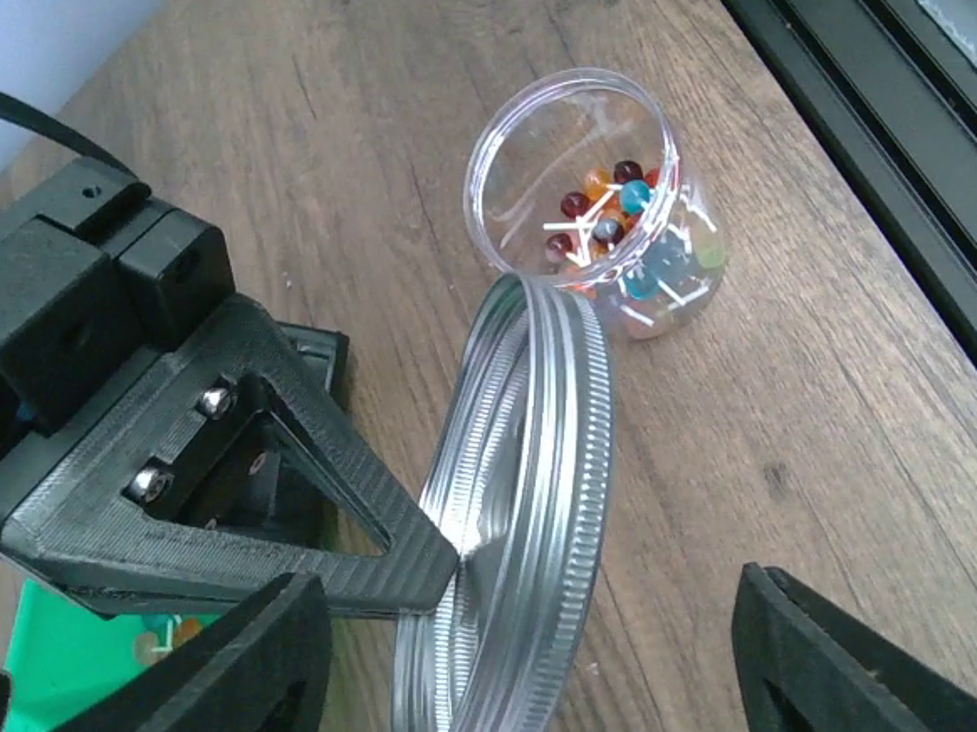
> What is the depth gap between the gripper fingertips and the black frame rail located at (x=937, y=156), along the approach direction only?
215 mm.
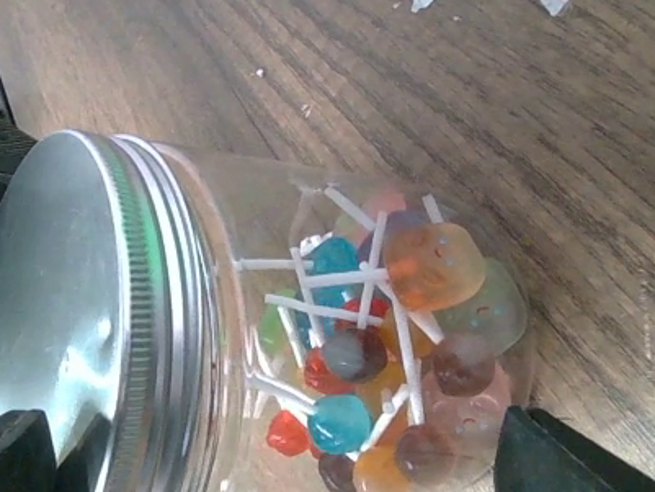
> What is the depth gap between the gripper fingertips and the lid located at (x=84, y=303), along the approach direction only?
12 mm.
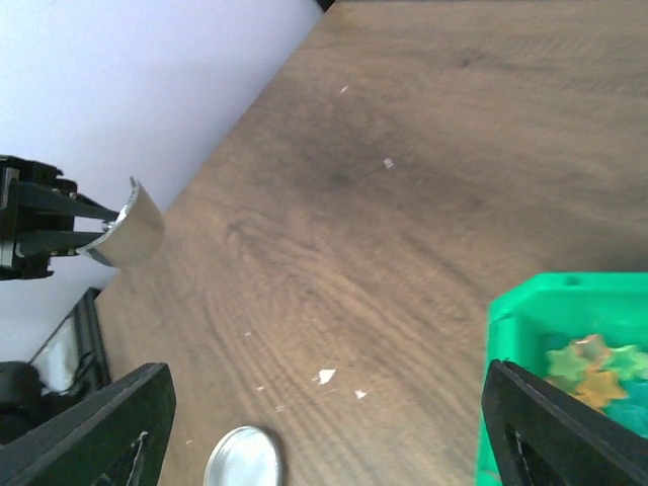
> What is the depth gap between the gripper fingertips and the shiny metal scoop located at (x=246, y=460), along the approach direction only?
173 mm.
